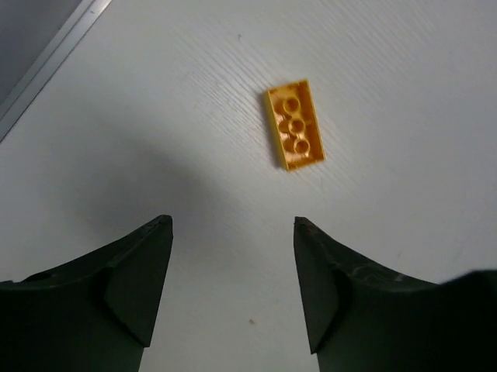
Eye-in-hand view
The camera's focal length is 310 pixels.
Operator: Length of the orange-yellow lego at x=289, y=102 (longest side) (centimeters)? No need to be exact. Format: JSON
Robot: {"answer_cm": 6}
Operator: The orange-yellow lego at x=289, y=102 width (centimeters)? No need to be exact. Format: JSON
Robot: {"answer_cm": 3}
